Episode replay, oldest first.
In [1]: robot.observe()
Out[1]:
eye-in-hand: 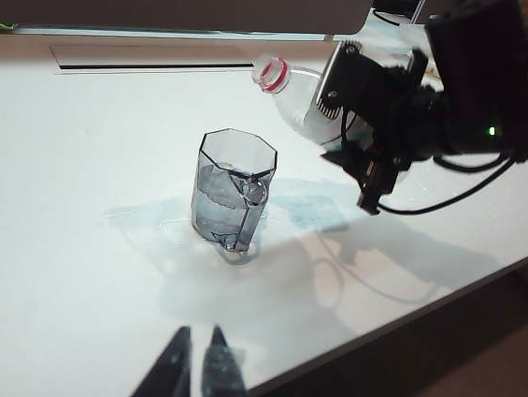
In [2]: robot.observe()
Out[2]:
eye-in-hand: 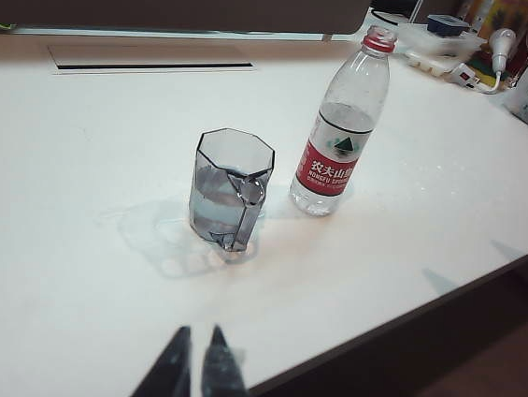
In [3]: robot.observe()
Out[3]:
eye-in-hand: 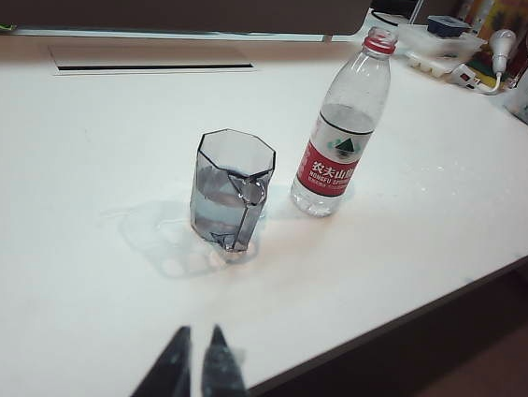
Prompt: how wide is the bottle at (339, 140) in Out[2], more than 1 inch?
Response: Yes.

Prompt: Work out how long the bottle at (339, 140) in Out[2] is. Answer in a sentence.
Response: I make the bottle at (339, 140) in Out[2] about 8.8 inches.

